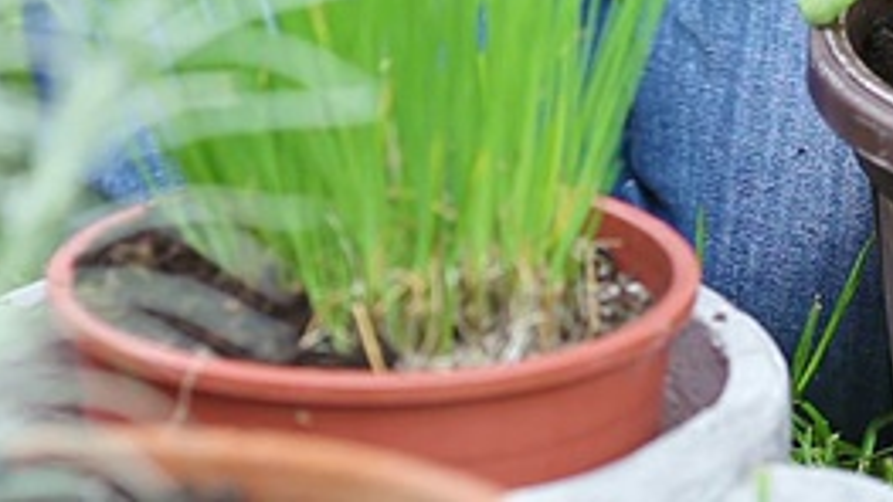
The distance from the camera to the terracotta pot at 426,405 comes out to 37.7 in.
The potted herb plant at 395,52 is at a depth of 38.7 in.
Measured in 3D, the distance from the terracotta pot at 426,405 to the potted herb plant at 395,52 is 3.1 in.
The distance between the lens and the spot at pixel 297,266 is 39.4 in.
Seen from the camera, the spot at pixel 578,252 lies at a depth of 40.1 in.
